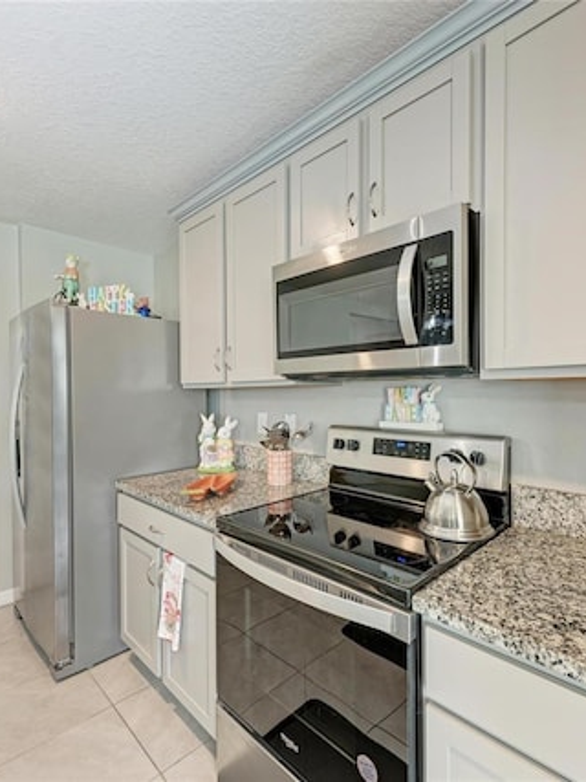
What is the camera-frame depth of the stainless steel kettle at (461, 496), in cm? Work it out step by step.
Edges: (455, 449), (455, 542)
Actual size across the view ~ 26.1 cm
Size in the image = 542 - 449 = 93 px
Focal length ~ 430 px
Depth = focal length * actual size / size in the image = 430 * 26.1 / 93 = 120.7 cm
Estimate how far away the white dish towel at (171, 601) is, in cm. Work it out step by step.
Edges: (179, 558), (171, 649)
Actual size across the view ~ 34.6 cm
Size in the image = sqrt((179 - 171)**2 + (649 - 558)**2) = 91 px
Depth = focal length * actual size / size in the image = 430 * 34.6 / 91 = 163.5 cm
